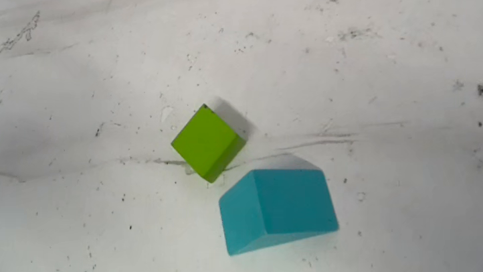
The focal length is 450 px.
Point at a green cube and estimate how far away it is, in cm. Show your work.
Position in the image: (208, 143)
Edge pixels: (186, 125), (229, 163)
Size in pixels = sqrt((229 - 186)^2 + (163 - 125)^2) = 57 px
Actual size ≈ 3.2 cm
Depth = focal length * actual size / size in pixels = 450 * 3.2 / 57 = 25.3 cm
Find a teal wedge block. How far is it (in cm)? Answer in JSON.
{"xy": [279, 211], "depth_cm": 21.0}
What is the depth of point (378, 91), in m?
0.232
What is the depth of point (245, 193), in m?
0.221
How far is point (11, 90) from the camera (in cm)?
36.7
